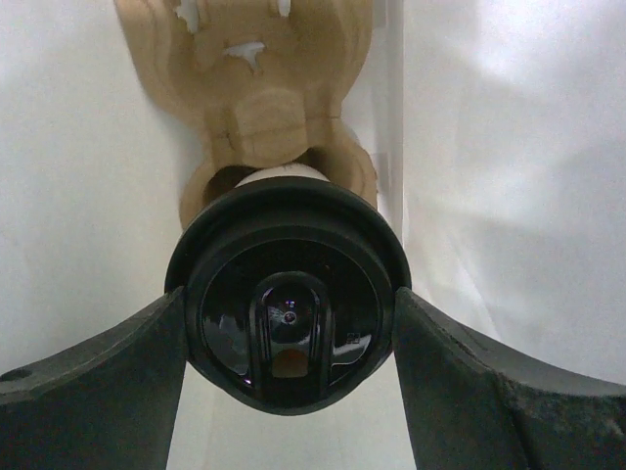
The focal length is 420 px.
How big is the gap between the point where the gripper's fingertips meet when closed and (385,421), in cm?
25.8

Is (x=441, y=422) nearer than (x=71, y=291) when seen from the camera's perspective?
Yes

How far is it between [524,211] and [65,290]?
1.056 ft

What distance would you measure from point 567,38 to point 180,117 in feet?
0.824

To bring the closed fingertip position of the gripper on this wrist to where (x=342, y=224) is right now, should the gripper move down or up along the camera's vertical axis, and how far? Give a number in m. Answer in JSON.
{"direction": "up", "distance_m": 0.023}

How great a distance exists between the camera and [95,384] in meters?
0.070

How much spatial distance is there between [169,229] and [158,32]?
0.362 feet

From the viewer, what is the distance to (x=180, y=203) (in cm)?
24.9

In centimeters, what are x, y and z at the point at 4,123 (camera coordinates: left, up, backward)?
(15.6, 5.6, -20.4)

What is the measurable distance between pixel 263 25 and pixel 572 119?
0.236 metres

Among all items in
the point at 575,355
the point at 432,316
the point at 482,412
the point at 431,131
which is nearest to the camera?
the point at 482,412

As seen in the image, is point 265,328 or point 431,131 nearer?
point 265,328

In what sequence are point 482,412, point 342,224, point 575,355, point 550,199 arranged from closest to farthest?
point 482,412
point 342,224
point 575,355
point 550,199

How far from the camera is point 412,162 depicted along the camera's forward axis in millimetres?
288

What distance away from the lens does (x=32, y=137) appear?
211 millimetres

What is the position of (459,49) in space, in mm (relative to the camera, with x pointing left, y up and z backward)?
(-89, 113, -262)

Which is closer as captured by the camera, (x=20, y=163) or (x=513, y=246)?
(x=20, y=163)

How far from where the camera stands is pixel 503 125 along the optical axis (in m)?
0.296

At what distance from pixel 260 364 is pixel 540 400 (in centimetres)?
10.0

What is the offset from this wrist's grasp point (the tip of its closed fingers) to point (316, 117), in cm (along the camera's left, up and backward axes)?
(-1.0, 7.8, -6.2)

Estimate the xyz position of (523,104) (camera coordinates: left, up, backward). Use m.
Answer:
(-0.143, 0.089, -0.294)

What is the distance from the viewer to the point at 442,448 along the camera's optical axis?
0.295 ft

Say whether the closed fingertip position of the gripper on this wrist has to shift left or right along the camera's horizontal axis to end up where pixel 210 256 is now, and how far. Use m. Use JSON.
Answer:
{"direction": "left", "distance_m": 0.023}

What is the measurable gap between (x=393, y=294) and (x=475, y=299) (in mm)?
256

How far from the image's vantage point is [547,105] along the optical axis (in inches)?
11.81

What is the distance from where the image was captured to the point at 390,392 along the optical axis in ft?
1.174

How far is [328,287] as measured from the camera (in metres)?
0.132
